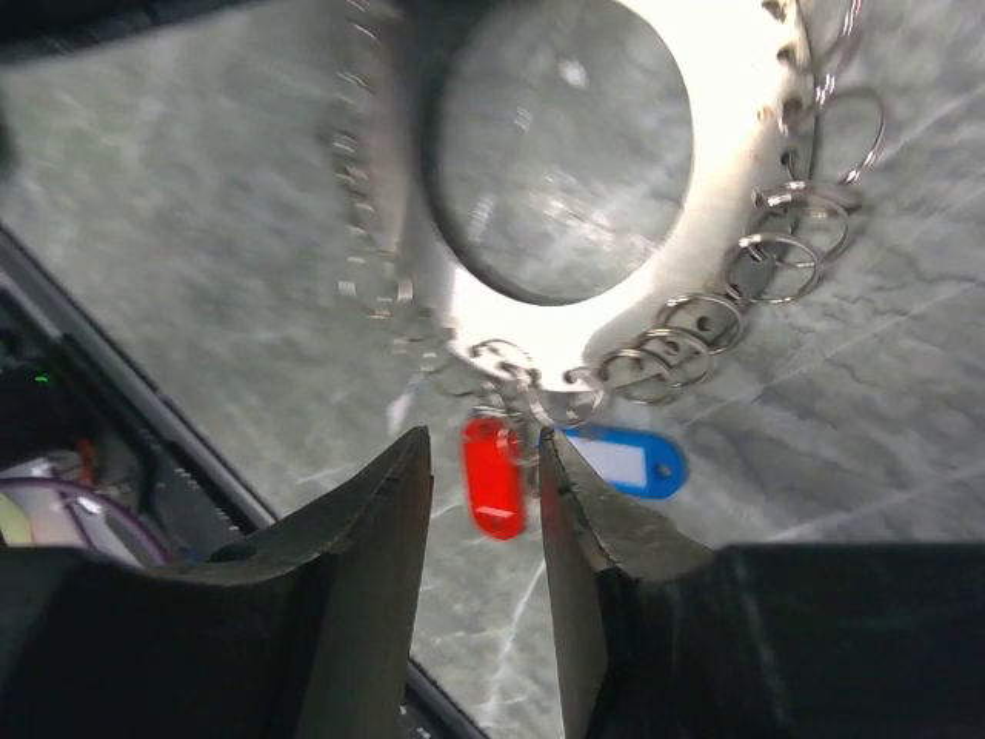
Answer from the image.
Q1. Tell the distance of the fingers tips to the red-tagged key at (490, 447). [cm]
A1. Estimated at 6.6cm.

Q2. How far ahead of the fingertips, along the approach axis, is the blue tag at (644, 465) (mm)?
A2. 16mm along the approach axis.

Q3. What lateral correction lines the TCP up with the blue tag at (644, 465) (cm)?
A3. Approximately 4.9cm to the right.

